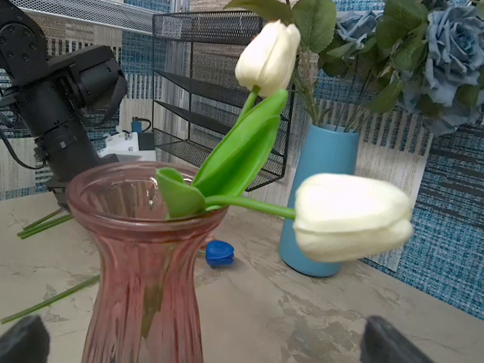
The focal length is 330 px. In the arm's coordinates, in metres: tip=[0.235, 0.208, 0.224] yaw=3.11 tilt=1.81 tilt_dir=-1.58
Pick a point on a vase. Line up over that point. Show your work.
Vase: at (145, 293)
Going straight down, the gripper lands: below the image
Gap right in the image ≈ -0.026 m
Gap up in the image ≈ 0.081 m
Image right, in the arm's axes = (cos(yaw), sin(yaw)) = (cos(3.11), sin(3.11)) = (-1.000, 0.032)
Image up, in the arm's axes = (-sin(yaw), cos(yaw)) = (-0.032, -1.000)
Move = gap right * image right + gap up * image up = -0.026 * (-1.000, 0.032) + 0.081 * (-0.032, -1.000) = (0.023, -0.082) m
New position = tip + move = (0.235, 0.208) + (0.023, -0.082) = (0.258, 0.126) m
Distance to move = sqrt(0.023^2 + (-0.082)^2) = 0.085 m
Lined up to begin with (within 0.02 m)? 0.085 >= 0.02, so no
